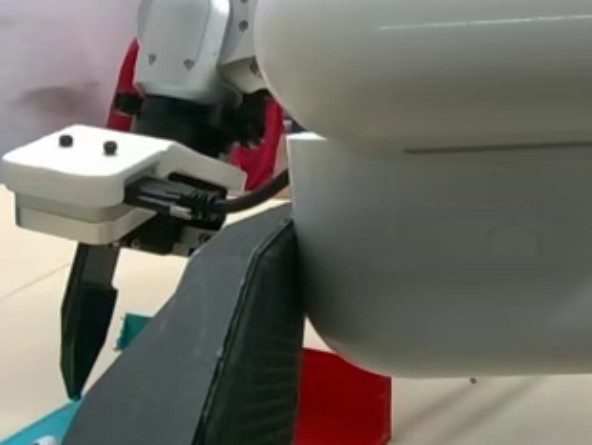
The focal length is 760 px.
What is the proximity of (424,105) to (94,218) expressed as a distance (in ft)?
0.77

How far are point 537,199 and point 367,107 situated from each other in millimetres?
22

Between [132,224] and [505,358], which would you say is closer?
[505,358]

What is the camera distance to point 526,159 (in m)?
0.08

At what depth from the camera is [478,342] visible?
8.7cm

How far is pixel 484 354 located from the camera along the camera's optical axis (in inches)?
3.44

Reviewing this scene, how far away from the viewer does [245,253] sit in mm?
85

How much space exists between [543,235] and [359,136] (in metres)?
0.02

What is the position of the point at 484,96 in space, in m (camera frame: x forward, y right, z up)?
(0.072, 0.018, 0.012)

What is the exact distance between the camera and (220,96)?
14.05 inches

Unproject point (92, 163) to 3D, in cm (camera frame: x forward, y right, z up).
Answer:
(29.7, -7.5, 2.3)

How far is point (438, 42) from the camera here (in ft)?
0.23

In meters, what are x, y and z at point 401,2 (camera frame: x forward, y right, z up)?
(0.071, 0.010, 0.021)

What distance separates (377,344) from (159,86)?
287 millimetres

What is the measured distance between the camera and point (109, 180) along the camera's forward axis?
0.946 ft

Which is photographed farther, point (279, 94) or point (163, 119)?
point (163, 119)

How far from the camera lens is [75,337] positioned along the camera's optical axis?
35.7 centimetres

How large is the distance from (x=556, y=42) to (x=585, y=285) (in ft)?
0.10

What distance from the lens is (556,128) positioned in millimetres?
74

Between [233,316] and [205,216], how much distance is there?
241mm
